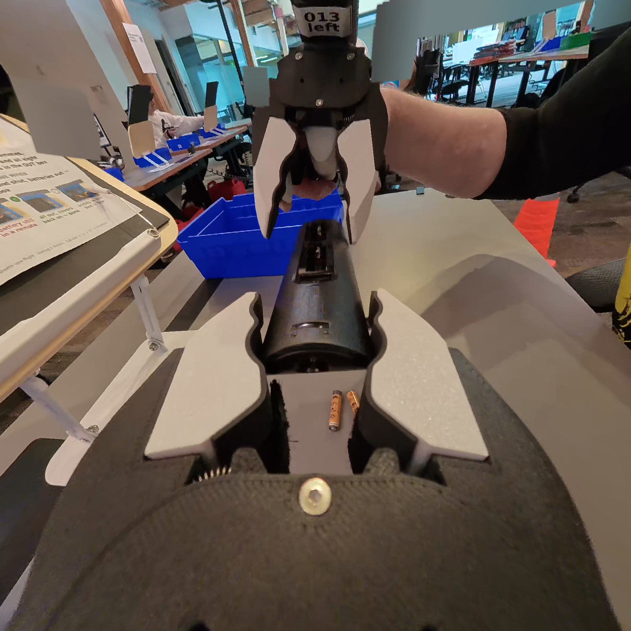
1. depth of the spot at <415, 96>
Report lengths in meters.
0.281 metres.
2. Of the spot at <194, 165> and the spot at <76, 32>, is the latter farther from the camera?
Yes.
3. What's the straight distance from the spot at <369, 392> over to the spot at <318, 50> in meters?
0.263 metres.
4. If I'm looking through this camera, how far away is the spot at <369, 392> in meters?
0.074 metres.
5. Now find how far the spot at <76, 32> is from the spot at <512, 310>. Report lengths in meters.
7.630 metres.
